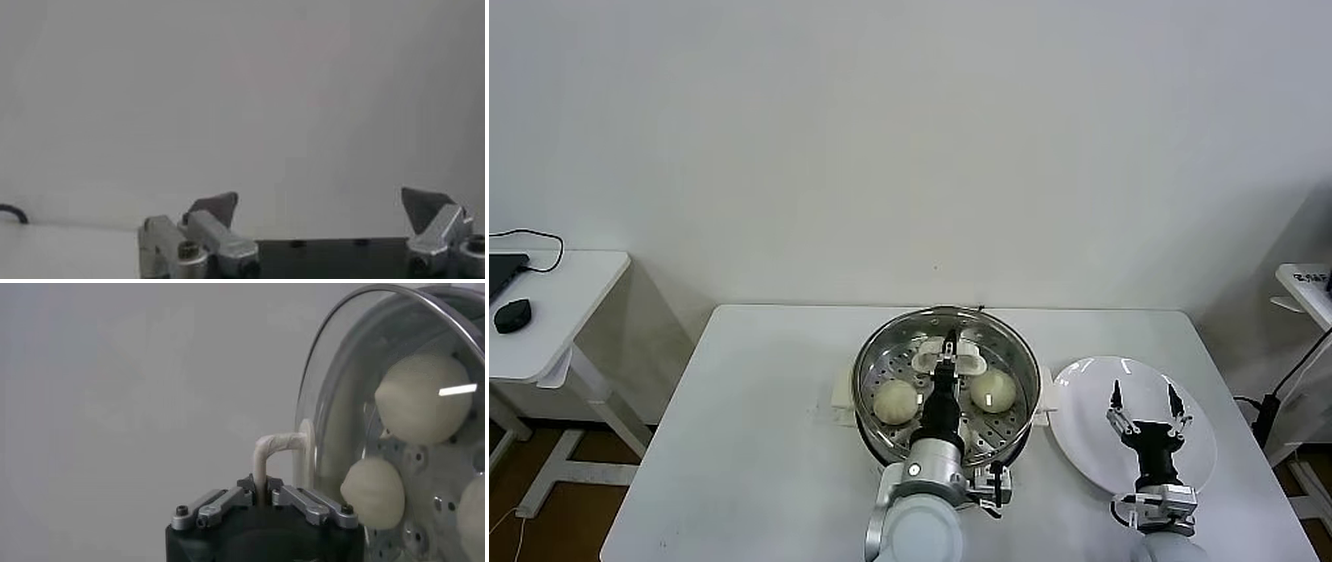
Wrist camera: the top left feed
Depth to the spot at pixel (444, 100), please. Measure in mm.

about 552 mm

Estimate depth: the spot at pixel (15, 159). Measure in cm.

about 54.0 cm

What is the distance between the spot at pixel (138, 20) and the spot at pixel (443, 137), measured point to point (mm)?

about 407 mm

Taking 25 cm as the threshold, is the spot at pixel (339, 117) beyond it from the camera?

yes

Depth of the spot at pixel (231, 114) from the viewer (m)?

about 0.542 m

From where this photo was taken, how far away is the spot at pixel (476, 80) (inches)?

about 21.7 in

